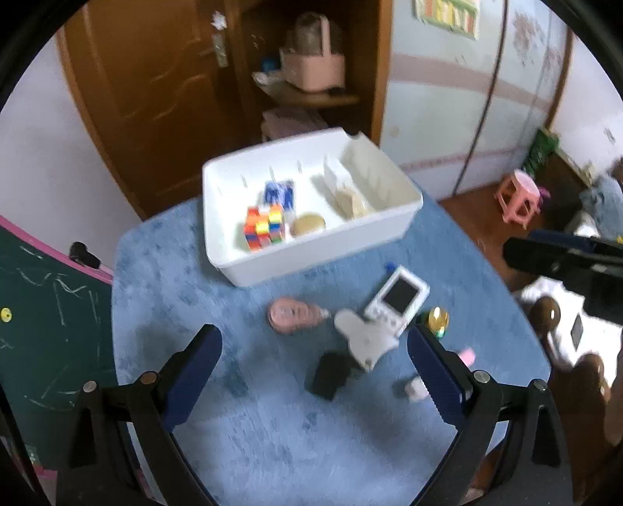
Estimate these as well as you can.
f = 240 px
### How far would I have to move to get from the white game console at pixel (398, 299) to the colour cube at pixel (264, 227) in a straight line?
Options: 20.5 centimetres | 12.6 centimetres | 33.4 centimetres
20.5 centimetres

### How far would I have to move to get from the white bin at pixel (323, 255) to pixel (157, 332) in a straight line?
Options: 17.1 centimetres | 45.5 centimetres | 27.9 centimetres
27.9 centimetres

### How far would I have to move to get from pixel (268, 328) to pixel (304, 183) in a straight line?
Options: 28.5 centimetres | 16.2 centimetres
28.5 centimetres

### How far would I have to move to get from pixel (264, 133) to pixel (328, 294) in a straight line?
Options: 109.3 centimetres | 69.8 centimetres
109.3 centimetres

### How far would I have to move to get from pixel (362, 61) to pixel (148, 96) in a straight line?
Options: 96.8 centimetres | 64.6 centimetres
96.8 centimetres

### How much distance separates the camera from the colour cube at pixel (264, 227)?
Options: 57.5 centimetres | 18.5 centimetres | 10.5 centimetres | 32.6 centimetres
32.6 centimetres

